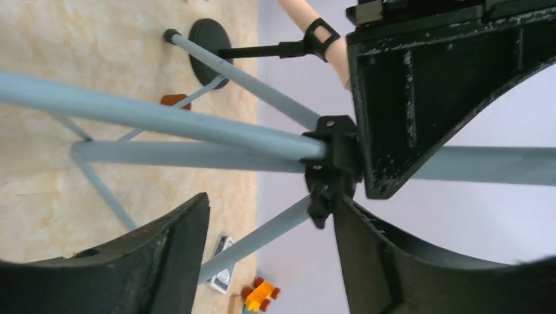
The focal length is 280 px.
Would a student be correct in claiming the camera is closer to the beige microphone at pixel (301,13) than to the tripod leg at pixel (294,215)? no
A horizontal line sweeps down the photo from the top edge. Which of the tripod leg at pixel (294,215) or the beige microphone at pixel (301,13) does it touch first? the beige microphone
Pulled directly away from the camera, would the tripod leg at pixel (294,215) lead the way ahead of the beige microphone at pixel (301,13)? no
